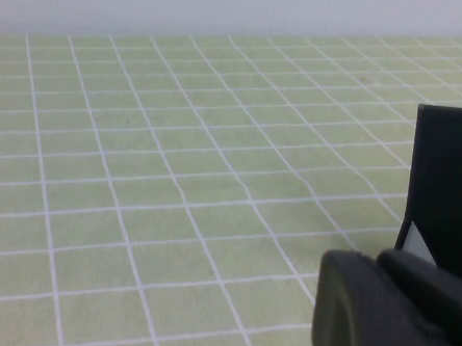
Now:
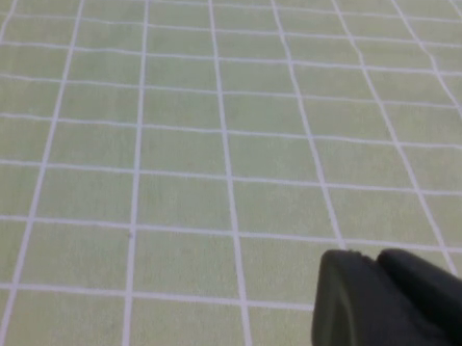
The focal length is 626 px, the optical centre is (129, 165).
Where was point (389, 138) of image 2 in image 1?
[213, 277]
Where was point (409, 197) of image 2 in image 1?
[235, 340]
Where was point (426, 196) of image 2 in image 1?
[250, 336]
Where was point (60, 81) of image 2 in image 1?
out of view
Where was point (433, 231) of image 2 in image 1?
out of view
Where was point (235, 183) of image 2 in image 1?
out of view
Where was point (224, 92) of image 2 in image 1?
[55, 250]
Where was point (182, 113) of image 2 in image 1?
[12, 280]
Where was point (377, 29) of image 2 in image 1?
[196, 164]
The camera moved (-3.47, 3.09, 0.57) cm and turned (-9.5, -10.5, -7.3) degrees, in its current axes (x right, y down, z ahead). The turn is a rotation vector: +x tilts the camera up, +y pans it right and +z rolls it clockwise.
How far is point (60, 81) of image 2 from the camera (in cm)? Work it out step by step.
Same point in image 1: out of view, so can't triangulate
Estimated depth: about 38.8 cm
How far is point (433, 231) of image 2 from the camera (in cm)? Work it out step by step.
Same point in image 1: out of view, so can't triangulate
Estimated depth: about 30.6 cm
